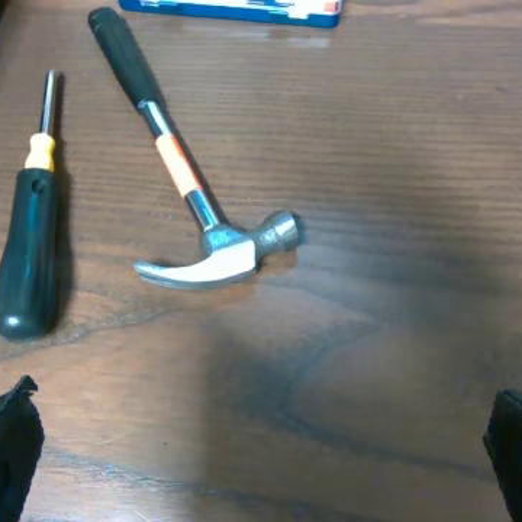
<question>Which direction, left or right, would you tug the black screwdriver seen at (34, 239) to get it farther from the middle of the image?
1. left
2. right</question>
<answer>1. left</answer>
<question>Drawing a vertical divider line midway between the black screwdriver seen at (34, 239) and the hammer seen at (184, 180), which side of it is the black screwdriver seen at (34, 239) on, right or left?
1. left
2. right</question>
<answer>1. left</answer>
